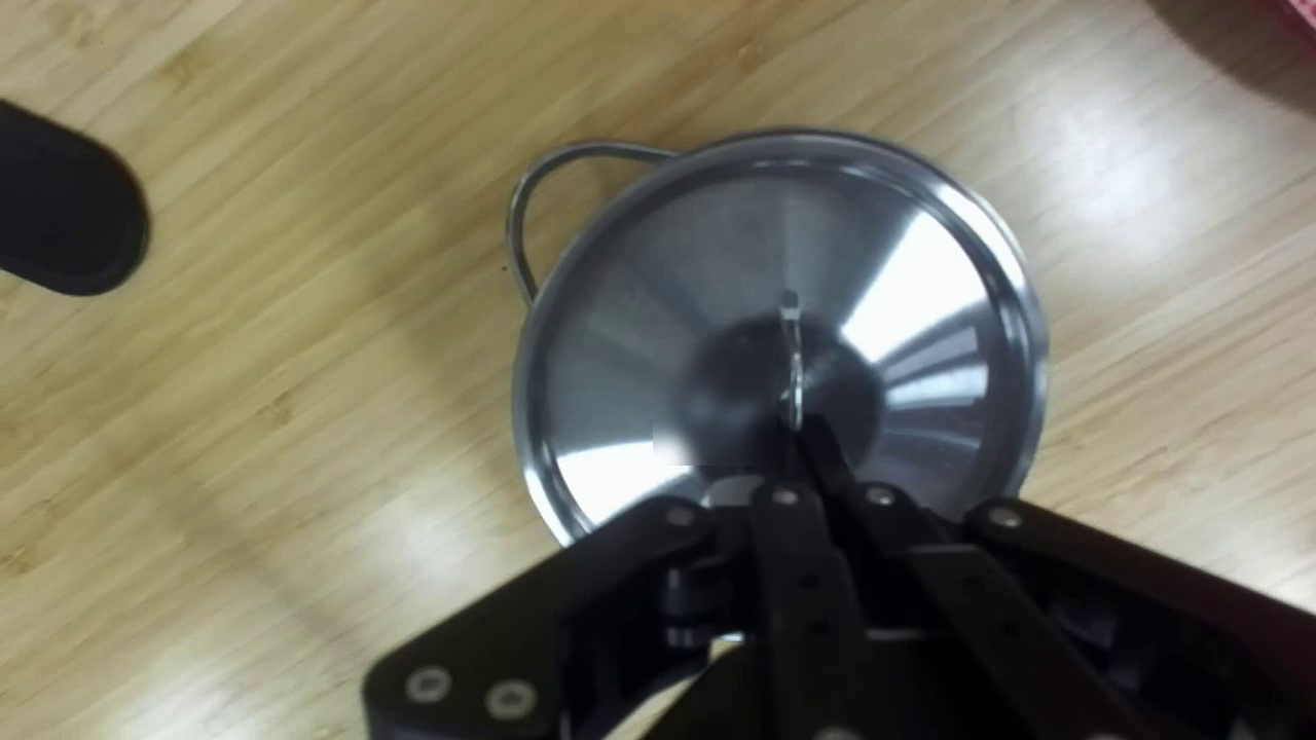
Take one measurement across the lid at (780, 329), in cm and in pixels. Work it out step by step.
Actual size ≈ 11.4 cm
Opposite edges: (519, 347), (1040, 313)
Size in the image = √((1040 − 519)² + (347 − 313)²) = 522 px
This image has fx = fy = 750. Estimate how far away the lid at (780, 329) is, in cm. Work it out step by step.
Depth = focal length × actual size ÷ size in the image = 750 × 11.4 ÷ 522 = 16.4 cm
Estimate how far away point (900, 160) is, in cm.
15.9
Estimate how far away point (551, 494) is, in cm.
17.5
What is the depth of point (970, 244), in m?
0.16
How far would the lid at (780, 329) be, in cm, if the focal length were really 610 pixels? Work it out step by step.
Depth = focal length × actual size ÷ size in the image = 610 × 11.4 ÷ 522 = 13.3 cm
